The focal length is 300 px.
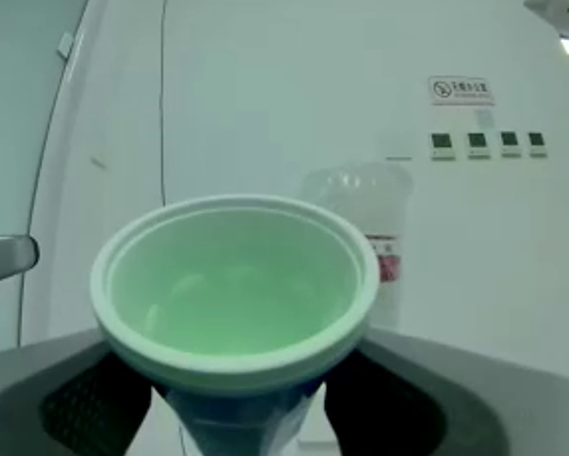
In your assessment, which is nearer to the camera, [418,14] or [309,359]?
[309,359]

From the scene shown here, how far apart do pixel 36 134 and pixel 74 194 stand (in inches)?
8.51

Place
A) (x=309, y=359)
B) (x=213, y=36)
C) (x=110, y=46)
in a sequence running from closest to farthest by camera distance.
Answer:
1. (x=309, y=359)
2. (x=110, y=46)
3. (x=213, y=36)

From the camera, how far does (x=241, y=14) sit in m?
1.020

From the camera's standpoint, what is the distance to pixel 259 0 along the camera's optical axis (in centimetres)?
102.8

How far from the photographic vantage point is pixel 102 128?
2.913ft

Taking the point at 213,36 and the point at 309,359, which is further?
the point at 213,36

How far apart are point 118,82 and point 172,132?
12.76 inches

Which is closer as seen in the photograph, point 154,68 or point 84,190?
point 84,190

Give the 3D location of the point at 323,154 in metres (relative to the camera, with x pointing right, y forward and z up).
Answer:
(0.129, 0.952, 0.235)

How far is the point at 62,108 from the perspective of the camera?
69.6 cm

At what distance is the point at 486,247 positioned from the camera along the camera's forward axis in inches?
36.34

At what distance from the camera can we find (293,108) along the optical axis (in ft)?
3.186

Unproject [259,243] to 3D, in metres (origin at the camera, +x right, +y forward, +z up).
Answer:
(-0.009, 0.108, -0.006)

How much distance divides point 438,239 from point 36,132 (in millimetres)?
1251

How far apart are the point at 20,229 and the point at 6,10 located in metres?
0.609

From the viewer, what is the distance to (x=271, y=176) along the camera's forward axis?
94.2 cm

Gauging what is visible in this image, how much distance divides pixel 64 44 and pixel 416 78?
123.5 cm

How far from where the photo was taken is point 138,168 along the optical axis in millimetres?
942

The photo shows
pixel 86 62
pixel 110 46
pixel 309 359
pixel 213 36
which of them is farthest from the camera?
pixel 213 36

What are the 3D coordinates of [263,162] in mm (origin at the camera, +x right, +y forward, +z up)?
(-65, 947, 210)

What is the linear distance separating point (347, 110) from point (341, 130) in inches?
3.15

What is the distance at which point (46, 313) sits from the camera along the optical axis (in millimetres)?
681
